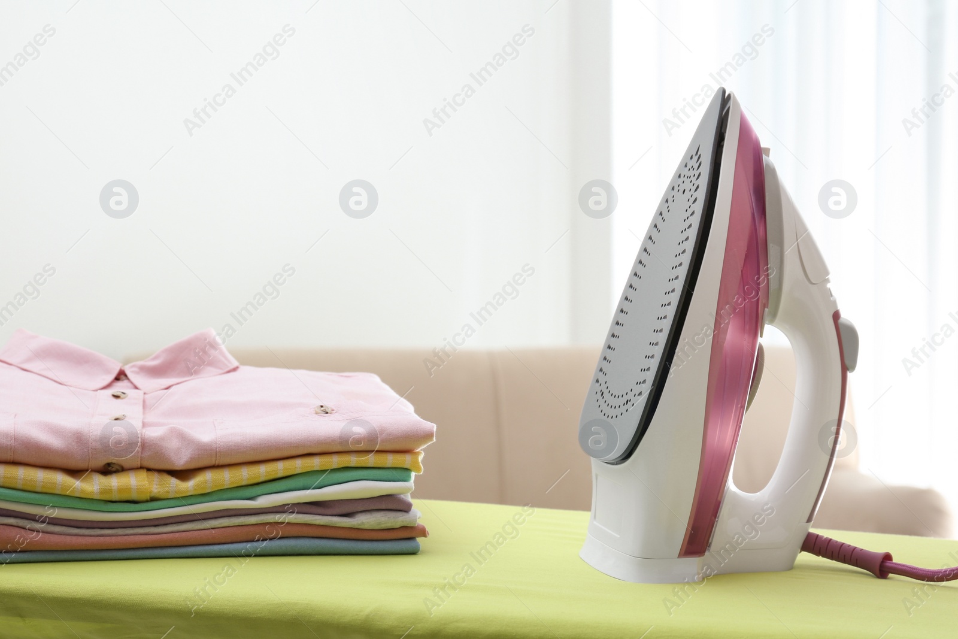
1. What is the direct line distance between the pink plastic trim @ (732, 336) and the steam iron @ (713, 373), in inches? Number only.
1.0
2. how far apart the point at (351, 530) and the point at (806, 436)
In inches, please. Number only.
11.4
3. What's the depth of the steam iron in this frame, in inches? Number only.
20.9
